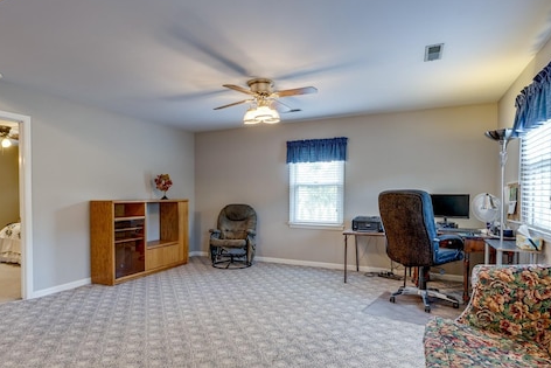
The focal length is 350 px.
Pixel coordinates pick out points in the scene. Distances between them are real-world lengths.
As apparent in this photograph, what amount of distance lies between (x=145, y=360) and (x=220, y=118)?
3.78 metres

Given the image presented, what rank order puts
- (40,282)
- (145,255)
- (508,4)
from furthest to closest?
(145,255) → (40,282) → (508,4)

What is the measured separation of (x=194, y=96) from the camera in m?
4.15

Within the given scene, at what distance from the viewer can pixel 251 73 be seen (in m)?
3.42

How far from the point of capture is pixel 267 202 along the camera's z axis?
6.03m

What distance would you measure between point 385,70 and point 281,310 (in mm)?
2544

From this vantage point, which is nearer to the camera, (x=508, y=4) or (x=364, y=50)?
(x=508, y=4)

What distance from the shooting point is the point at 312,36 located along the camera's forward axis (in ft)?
8.94

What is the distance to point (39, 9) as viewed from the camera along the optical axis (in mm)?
2171

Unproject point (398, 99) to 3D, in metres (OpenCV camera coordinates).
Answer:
(1.52, -1.04, 4.57)

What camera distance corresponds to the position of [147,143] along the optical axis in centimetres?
550

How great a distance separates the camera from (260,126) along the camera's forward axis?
6.06 metres

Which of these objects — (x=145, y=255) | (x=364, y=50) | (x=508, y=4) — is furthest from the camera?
(x=145, y=255)

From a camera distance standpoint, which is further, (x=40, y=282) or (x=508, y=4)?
(x=40, y=282)

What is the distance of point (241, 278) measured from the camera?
4774 mm

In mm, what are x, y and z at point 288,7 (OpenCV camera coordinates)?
(77, -1119, 2299)

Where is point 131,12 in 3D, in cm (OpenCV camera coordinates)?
(-94, -111, 226)

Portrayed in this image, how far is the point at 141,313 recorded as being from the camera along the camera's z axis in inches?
129

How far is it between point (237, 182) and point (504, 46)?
4227 mm

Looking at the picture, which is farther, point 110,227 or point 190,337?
point 110,227

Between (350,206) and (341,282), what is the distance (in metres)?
1.29

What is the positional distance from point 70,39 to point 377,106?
3.73m

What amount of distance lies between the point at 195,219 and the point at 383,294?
148 inches
